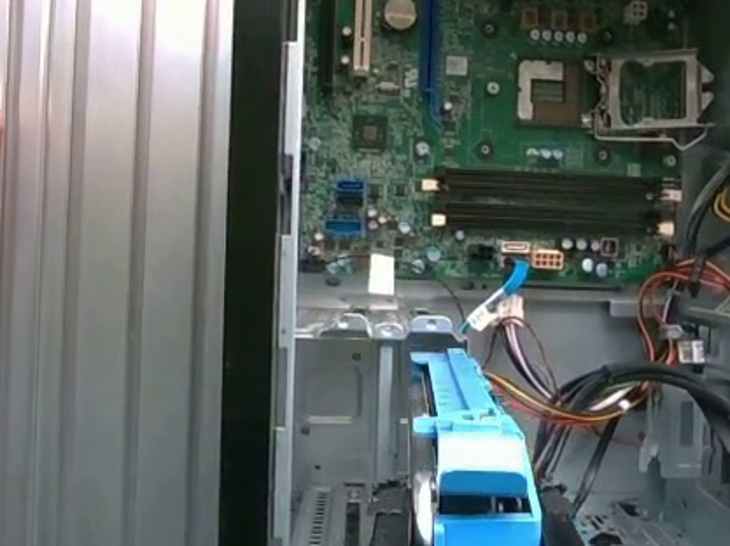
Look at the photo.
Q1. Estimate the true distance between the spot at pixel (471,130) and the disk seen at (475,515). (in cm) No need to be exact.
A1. 33 centimetres

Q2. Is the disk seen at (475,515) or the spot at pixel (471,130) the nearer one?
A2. the disk seen at (475,515)

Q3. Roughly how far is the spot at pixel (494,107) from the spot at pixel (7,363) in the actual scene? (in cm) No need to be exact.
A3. 35 centimetres

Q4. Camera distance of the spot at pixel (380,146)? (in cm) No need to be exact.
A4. 43 centimetres

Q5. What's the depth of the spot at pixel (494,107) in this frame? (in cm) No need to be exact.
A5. 43 centimetres

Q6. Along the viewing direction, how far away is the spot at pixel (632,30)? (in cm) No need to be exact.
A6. 43 centimetres

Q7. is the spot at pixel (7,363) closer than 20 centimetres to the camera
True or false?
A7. false

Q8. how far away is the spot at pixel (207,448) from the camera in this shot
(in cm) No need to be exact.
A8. 46 centimetres

